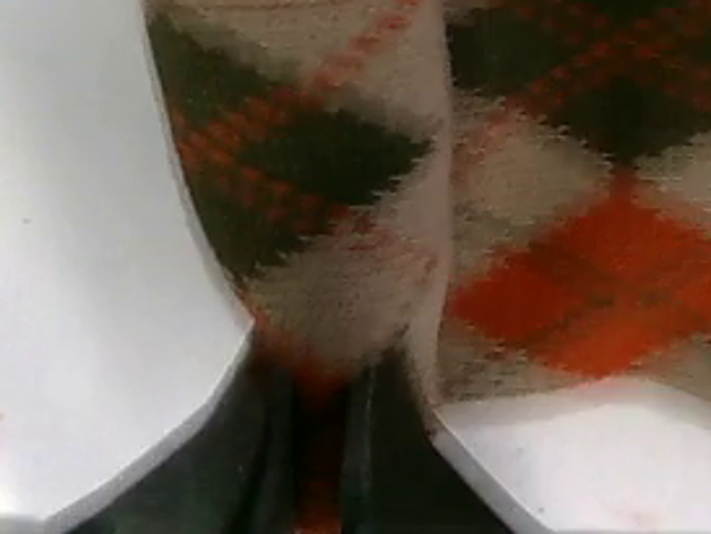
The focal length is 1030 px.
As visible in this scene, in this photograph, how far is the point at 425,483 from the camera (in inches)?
3.40

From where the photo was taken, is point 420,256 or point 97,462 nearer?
point 420,256

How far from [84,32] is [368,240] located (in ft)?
0.166

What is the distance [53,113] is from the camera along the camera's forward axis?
0.473ft

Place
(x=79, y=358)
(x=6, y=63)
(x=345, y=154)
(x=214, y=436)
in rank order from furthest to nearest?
(x=79, y=358) > (x=6, y=63) > (x=345, y=154) > (x=214, y=436)

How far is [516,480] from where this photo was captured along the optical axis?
0.177m

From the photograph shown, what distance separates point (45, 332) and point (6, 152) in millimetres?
30

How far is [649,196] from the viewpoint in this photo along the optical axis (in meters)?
0.145

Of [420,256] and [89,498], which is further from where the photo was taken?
[89,498]

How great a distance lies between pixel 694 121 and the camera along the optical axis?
0.139 m

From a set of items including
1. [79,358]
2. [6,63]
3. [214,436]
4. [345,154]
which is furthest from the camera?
[79,358]

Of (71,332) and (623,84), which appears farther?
(71,332)

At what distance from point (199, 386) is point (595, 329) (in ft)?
0.206

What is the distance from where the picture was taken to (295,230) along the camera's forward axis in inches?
4.81

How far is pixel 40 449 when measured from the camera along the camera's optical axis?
0.169m

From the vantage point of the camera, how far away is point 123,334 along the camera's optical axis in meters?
0.160

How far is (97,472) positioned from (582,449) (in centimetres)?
8.1

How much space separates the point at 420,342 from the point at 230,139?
0.040m

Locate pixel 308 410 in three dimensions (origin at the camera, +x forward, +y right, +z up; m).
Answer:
(0.109, -0.005, -0.015)

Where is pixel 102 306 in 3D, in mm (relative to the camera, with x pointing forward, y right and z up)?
(158, -39, -6)

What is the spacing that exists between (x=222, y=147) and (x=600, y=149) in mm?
55

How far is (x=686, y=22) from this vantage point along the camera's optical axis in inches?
5.28

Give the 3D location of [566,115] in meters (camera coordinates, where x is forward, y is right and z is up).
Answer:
(0.140, 0.029, 0.021)
